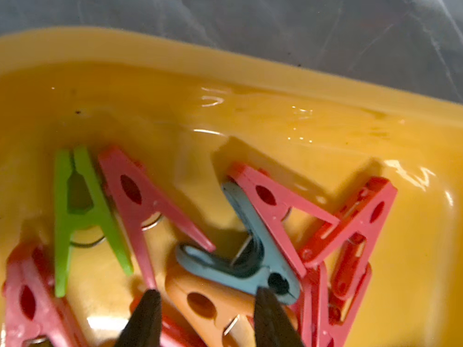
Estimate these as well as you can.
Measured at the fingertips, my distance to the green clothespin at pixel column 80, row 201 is 0.057 m.
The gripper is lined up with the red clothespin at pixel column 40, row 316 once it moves 0.060 m left and 0.015 m down.
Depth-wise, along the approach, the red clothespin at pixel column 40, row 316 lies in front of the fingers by 0.006 m.
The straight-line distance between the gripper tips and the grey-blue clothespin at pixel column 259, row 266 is 0.035 m.
